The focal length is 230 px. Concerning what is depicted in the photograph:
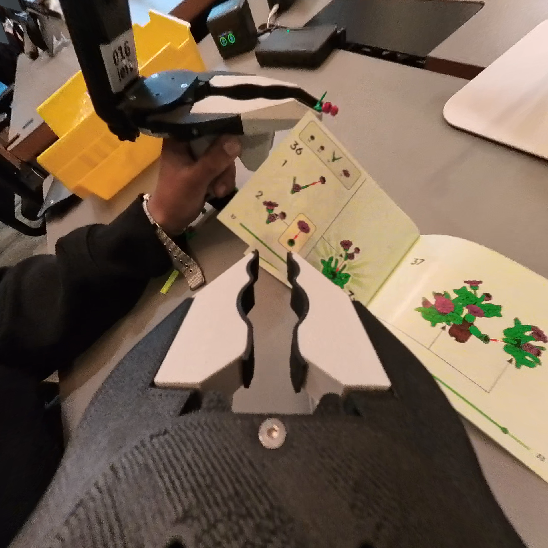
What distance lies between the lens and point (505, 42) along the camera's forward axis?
24.5 centimetres

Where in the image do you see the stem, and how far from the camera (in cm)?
(320, 106), 18.3 cm

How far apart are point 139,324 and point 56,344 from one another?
87 millimetres

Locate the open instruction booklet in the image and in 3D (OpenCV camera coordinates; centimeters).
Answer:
(370, 267), at (7.7, -0.6, 18.2)

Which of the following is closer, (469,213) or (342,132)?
(469,213)

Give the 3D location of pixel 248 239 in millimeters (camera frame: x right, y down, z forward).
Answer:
(-17, -23, 154)

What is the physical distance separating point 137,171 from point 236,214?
0.36 metres

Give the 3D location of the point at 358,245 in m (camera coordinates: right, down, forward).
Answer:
(0.065, -0.021, 0.176)

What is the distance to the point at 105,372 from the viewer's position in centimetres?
26.3

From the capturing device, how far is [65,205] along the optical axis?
46.4cm

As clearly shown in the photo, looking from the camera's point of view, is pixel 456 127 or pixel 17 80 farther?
pixel 17 80

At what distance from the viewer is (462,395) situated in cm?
13.9

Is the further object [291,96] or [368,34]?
[368,34]

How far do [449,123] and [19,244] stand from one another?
9.987 feet

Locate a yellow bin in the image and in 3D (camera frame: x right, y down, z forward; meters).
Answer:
(98,142), at (-0.261, -0.195, 0.341)

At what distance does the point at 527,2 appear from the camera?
0.838ft

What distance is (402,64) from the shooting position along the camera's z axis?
286mm

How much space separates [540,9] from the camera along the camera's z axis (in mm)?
245

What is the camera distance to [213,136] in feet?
0.65

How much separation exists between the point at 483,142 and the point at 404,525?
11.53 inches
